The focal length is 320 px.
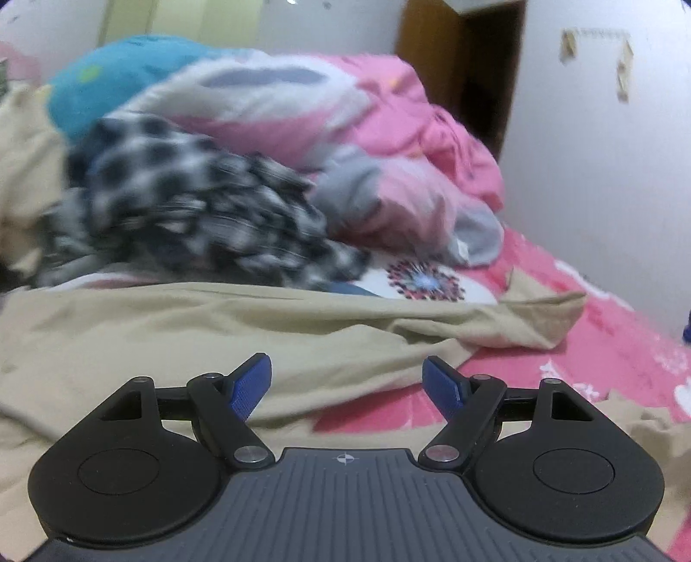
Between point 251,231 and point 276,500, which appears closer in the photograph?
point 276,500

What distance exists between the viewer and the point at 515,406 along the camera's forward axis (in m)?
0.09

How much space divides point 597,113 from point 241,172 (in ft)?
5.64

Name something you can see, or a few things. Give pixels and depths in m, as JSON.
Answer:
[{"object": "dark wooden door", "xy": [426, 54], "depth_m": 1.903}, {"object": "teal cushion", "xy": [117, 74], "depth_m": 0.391}]

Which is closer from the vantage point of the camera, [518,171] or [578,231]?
[578,231]

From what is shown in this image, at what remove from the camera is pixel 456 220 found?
576mm

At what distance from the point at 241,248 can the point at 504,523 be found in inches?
14.29

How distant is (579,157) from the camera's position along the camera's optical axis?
1247mm

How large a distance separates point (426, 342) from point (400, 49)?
224.6 cm

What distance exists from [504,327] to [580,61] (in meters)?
1.81

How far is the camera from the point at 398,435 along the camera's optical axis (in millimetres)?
209

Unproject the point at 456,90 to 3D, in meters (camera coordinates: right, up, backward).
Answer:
(0.939, 1.640, -2.265)

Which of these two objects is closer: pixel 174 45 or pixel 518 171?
pixel 174 45

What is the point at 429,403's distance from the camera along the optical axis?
272 mm

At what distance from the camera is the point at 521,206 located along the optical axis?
5.606 ft

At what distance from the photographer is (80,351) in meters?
0.21

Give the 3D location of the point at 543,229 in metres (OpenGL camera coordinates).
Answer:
(1.109, 0.305, -1.547)

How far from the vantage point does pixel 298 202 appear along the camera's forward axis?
1.435 ft
